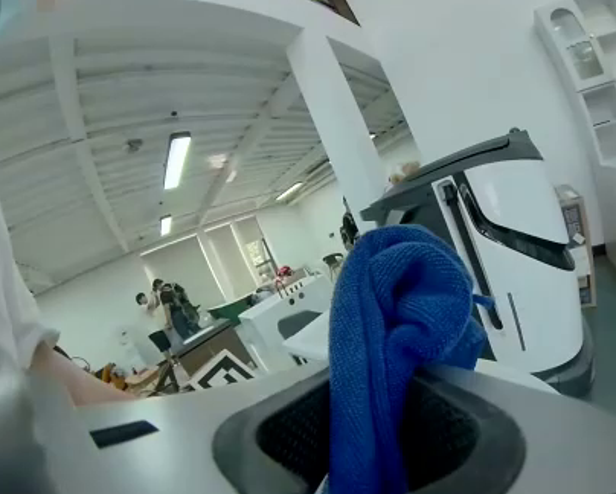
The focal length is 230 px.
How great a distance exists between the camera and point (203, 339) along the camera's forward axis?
264.2cm

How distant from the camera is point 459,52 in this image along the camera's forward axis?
1.246 metres

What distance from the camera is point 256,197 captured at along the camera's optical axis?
17.251 ft

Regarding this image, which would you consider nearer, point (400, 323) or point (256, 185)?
point (400, 323)

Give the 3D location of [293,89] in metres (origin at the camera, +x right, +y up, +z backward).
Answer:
(-0.221, 1.590, -2.130)

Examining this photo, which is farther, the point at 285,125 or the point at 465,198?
the point at 285,125

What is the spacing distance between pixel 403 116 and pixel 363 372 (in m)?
4.897

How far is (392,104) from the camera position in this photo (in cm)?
330.5

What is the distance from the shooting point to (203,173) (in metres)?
3.596

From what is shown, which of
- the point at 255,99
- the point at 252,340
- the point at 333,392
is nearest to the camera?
the point at 333,392

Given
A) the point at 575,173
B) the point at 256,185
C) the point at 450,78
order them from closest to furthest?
the point at 575,173 < the point at 450,78 < the point at 256,185

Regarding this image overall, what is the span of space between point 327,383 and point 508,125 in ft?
6.821

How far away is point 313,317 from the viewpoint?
169.1 centimetres

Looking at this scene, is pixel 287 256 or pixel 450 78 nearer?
pixel 450 78

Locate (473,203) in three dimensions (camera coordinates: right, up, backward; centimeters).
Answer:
(48.4, 13.4, -56.0)

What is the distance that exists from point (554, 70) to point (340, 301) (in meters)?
2.177

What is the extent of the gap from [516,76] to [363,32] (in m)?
1.550

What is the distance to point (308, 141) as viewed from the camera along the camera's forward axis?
3899 millimetres

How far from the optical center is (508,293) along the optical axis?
0.535 m

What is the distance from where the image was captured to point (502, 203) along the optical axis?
507 millimetres

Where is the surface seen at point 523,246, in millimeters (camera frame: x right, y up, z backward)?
(624, 1, -486)

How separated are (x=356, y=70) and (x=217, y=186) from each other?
3.061m

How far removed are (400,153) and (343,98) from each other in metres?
3.455
